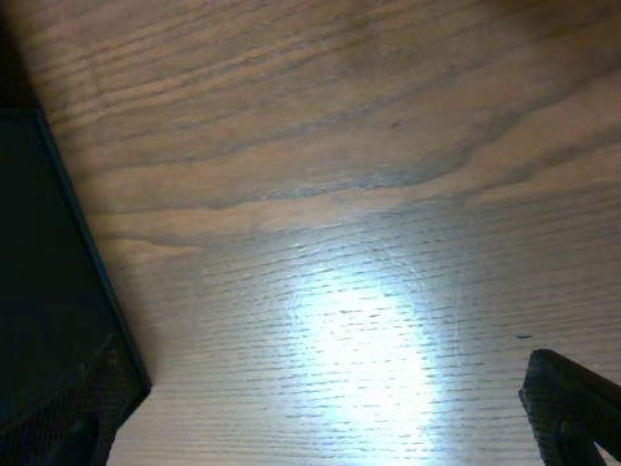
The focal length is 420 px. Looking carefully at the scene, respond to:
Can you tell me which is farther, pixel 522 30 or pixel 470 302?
pixel 470 302

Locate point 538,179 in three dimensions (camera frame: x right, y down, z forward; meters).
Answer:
(0.097, -0.023, 0.174)

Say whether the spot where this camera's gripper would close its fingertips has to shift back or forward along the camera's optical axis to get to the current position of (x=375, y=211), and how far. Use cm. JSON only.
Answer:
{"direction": "forward", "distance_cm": 10.3}

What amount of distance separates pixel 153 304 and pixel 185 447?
104mm

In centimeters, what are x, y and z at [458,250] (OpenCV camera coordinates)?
(6.9, 0.8, 19.2)

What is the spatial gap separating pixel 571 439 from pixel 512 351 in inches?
5.19

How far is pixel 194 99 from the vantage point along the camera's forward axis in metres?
0.206

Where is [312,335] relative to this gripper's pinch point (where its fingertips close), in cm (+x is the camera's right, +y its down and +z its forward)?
(-0.1, 2.1, 13.2)

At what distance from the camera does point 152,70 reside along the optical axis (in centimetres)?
20.7

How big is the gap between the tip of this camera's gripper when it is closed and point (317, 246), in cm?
12.0

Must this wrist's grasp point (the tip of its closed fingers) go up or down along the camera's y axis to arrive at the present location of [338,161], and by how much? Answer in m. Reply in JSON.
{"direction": "up", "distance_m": 0.068}

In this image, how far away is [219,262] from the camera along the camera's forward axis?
0.753ft

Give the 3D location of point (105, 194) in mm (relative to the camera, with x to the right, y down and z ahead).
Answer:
(-115, -21, 237)

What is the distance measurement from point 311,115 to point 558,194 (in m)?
0.113

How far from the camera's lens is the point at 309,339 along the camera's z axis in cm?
22.9

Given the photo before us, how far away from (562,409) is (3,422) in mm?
96

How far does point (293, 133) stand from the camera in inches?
7.77

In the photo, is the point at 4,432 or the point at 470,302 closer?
the point at 4,432

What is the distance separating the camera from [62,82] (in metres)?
0.223

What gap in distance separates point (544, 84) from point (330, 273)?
0.125 metres

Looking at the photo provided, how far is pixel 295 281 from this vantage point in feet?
0.723

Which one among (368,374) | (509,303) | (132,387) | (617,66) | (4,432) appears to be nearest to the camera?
(4,432)

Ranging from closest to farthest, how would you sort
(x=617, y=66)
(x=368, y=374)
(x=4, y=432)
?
(x=4, y=432) < (x=617, y=66) < (x=368, y=374)

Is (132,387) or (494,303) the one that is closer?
(494,303)

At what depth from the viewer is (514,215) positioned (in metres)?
0.181

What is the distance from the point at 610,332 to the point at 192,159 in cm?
21.4

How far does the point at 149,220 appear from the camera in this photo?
0.234 meters
